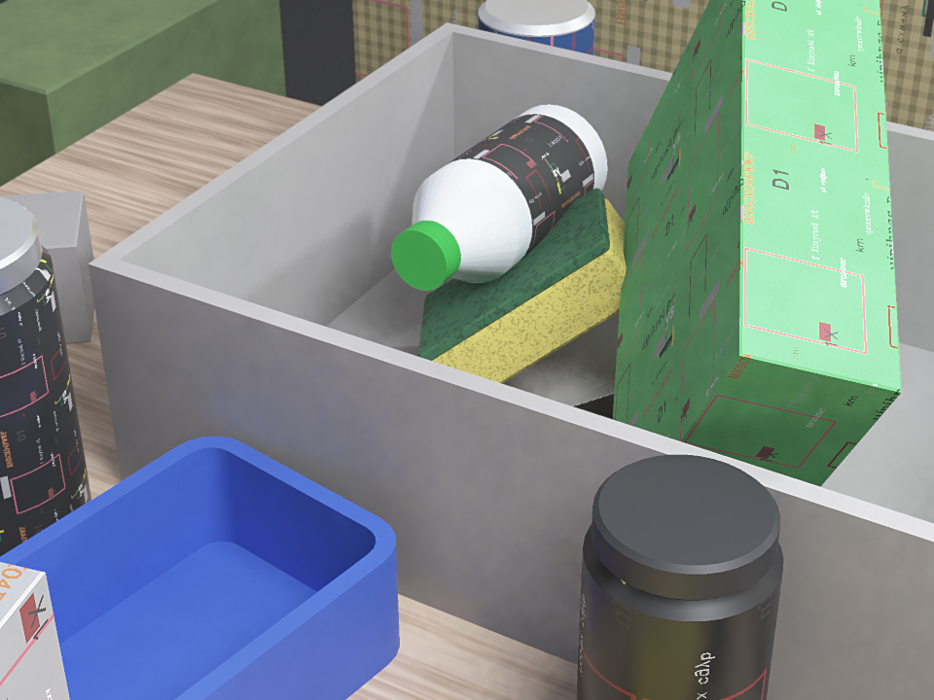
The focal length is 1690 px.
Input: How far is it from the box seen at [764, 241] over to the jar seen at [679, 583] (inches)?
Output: approx. 5.4 in
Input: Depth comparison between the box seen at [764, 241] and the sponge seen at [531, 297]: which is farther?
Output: the sponge
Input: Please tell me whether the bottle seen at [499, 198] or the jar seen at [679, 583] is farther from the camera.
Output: the bottle
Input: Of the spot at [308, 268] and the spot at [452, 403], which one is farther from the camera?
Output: the spot at [308, 268]
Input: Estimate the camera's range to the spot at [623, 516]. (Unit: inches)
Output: approx. 22.2 in
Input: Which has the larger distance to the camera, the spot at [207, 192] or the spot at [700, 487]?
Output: the spot at [207, 192]
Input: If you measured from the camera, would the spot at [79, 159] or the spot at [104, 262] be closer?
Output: the spot at [104, 262]
